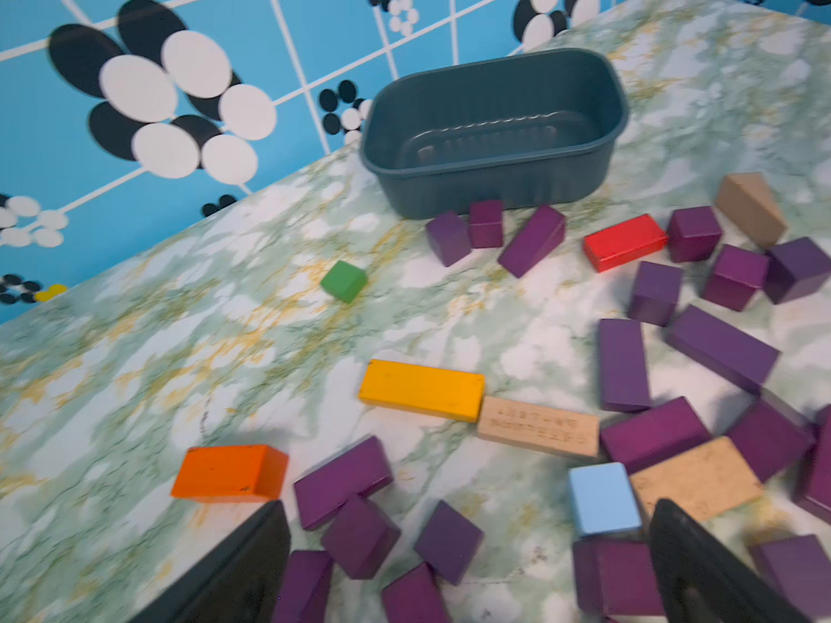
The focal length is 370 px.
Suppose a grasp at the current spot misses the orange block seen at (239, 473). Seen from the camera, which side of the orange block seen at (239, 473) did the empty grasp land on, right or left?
Right
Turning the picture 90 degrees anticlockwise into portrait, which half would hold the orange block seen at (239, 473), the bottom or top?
Bottom
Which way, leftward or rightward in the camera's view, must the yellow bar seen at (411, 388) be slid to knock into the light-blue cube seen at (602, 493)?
Rightward
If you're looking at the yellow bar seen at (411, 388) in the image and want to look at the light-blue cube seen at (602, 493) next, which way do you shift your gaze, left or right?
Right
